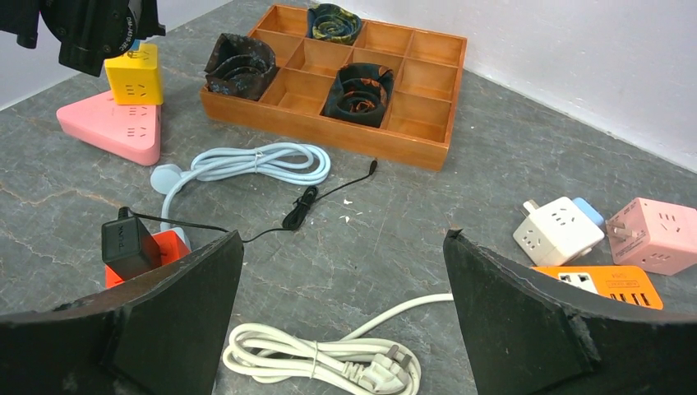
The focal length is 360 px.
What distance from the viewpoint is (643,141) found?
1.716 ft

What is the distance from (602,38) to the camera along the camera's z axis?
487 mm

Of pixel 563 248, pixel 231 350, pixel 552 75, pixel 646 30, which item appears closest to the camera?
pixel 231 350

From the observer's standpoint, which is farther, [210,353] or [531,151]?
[531,151]

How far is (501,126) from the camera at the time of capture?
533 mm

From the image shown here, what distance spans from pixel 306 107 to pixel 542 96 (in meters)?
0.383

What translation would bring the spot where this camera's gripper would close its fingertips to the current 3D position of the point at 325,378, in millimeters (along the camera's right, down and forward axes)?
(-17, 141, 162)

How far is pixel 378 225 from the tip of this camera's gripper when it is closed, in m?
0.282

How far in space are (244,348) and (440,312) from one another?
0.196 m

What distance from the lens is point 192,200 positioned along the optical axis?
440 mm

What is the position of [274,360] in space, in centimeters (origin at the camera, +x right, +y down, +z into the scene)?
(-6.4, 14.3, 31.3)

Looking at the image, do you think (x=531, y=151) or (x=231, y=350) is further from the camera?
(x=531, y=151)

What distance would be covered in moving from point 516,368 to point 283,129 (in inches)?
17.81

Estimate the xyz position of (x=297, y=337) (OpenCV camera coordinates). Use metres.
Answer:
(-0.049, 0.137, 0.350)

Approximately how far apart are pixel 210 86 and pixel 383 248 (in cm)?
32.3

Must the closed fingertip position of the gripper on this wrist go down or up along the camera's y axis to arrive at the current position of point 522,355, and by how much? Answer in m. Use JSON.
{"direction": "down", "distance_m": 0.021}

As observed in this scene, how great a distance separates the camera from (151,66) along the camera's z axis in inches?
17.94

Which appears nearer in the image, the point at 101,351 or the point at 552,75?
the point at 101,351

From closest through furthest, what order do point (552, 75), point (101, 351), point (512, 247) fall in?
point (101, 351), point (512, 247), point (552, 75)

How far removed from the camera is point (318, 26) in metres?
0.578

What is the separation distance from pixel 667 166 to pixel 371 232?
1.435 feet

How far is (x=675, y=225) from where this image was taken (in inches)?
14.45

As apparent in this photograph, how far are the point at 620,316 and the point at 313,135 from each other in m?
0.451

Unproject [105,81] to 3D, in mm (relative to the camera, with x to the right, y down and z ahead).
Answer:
(-389, -188, 568)

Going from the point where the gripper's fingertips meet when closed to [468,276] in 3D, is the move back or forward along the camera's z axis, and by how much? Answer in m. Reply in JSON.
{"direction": "back", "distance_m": 0.029}

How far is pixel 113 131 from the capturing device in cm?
45.5

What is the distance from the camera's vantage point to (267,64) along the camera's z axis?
0.508 m
